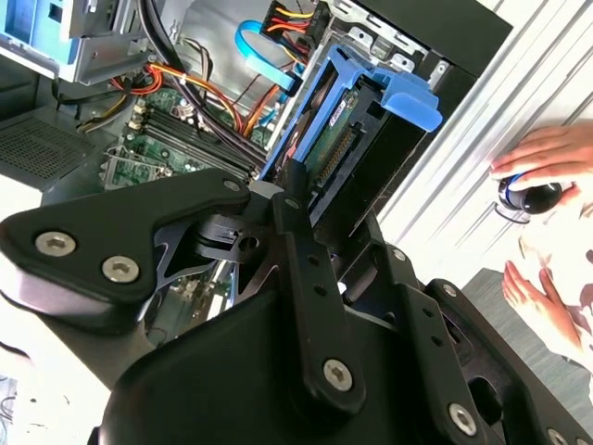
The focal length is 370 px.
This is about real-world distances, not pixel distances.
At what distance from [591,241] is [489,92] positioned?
1.264ft

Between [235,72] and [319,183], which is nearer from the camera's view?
[319,183]

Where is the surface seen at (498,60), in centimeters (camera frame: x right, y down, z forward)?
(22.3, -17.5, 39.9)

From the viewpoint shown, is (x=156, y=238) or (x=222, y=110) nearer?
(x=156, y=238)

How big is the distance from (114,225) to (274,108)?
0.988 ft

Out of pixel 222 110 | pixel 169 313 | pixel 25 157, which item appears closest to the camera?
pixel 25 157

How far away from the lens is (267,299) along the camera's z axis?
0.08 meters

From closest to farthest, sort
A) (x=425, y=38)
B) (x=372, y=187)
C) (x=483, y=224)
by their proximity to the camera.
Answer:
1. (x=372, y=187)
2. (x=425, y=38)
3. (x=483, y=224)

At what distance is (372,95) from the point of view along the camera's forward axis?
0.12m

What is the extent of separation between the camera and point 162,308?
462 mm

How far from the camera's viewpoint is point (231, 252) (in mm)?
109

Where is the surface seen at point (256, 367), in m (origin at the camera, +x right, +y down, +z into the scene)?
(-0.007, 0.027, 0.066)

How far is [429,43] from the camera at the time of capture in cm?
23.5

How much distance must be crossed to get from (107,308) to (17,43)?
28.2 centimetres

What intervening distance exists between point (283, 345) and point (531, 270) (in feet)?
2.67

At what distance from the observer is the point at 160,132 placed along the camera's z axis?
42.4 centimetres

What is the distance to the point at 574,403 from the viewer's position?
198.9cm

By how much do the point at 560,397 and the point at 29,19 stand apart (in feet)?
8.63

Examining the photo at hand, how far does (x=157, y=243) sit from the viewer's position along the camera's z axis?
87mm

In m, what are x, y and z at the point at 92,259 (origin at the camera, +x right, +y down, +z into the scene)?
(-0.037, 0.007, 0.067)

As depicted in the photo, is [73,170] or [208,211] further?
[73,170]

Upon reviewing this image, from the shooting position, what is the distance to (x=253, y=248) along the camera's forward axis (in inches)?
4.38

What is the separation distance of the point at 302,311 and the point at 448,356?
0.04 metres
